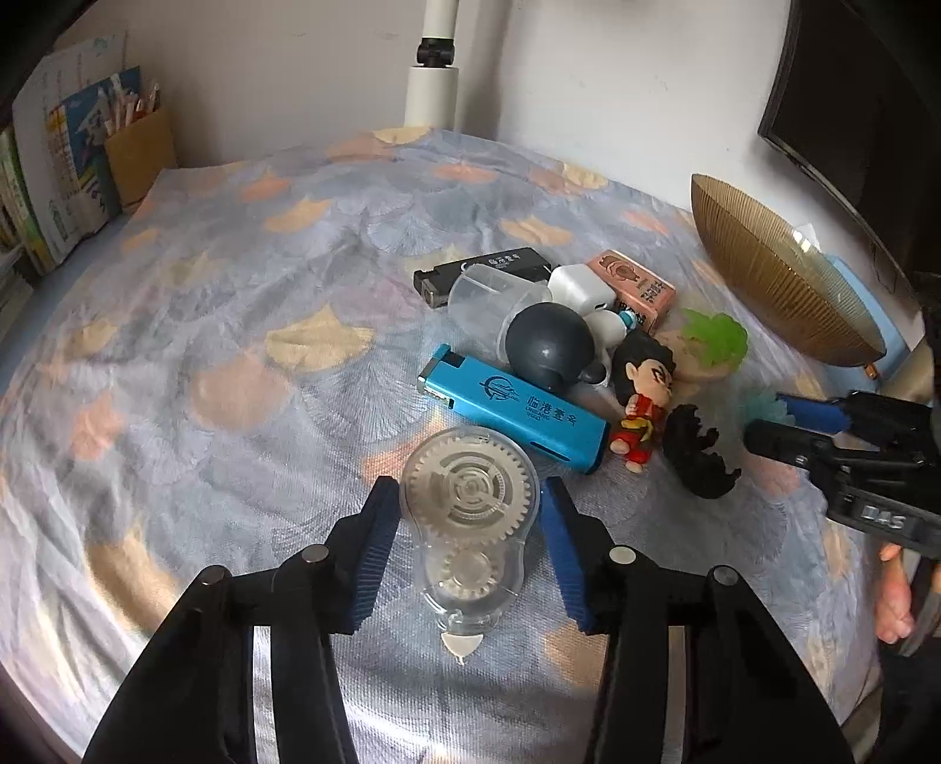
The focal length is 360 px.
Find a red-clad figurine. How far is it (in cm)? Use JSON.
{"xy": [641, 400], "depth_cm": 14.1}
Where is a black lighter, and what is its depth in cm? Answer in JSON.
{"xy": [489, 268], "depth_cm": 16.8}
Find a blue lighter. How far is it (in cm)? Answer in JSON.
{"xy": [518, 412], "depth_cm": 13.9}
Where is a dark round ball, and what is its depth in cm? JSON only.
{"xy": [550, 347], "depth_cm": 14.0}
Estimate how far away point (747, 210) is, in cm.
29.7
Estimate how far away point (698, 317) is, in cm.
16.6
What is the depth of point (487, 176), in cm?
26.9
